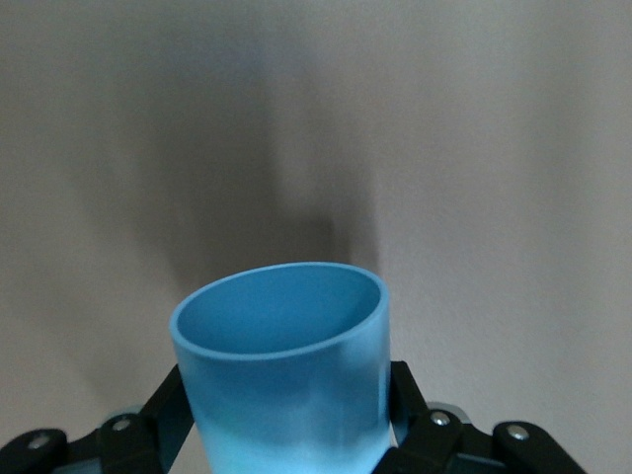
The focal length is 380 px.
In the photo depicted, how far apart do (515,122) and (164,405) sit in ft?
0.67

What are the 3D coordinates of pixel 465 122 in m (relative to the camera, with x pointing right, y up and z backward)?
(0.076, 0.060, -0.196)

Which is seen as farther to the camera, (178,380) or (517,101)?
(517,101)

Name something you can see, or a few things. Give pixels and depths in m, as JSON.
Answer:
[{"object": "cup", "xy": [286, 375], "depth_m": 0.104}]

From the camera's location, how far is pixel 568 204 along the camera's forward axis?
0.20m

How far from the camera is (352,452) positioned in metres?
0.12

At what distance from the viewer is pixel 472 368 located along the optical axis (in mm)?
205

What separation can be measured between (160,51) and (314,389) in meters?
0.18

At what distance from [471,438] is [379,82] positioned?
162mm

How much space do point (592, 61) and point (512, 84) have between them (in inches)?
1.72

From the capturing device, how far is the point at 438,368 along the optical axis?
0.669 feet

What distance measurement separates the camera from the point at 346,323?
0.16 m

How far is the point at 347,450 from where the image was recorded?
4.65 inches

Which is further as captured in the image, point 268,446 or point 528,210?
point 528,210

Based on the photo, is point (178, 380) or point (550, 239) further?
point (550, 239)

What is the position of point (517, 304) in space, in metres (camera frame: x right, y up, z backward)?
(0.107, -0.035, -0.204)

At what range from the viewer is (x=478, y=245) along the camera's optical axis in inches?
7.90

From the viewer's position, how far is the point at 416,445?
0.317 ft
